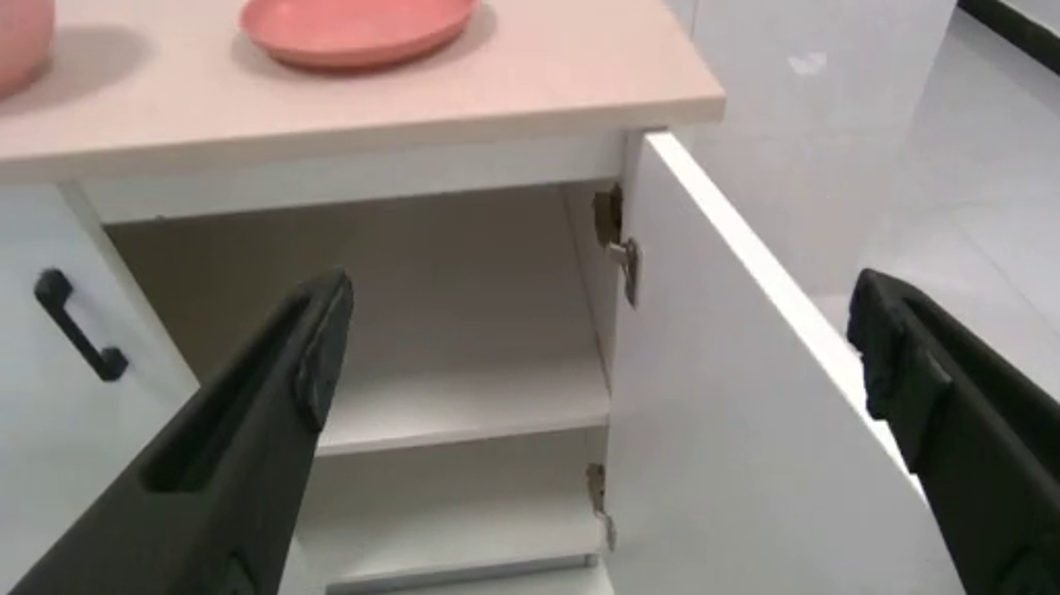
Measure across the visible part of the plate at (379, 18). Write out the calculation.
Real size ≈ 16.7 cm
Edges: (240, 18), (472, 18)
Size in the image = 472 − 240 = 232 px
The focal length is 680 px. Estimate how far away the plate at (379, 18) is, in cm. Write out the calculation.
Distance from the camera = focal length × real size / size in the image = 680 × 16.7 / 232 = 48.9 cm
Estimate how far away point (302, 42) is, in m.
0.476
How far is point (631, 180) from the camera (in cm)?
45.9
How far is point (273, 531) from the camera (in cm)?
9.2
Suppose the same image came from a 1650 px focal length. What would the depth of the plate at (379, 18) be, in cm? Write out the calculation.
Distance from the camera = focal length × real size / size in the image = 1650 × 16.7 / 232 = 118.8 cm
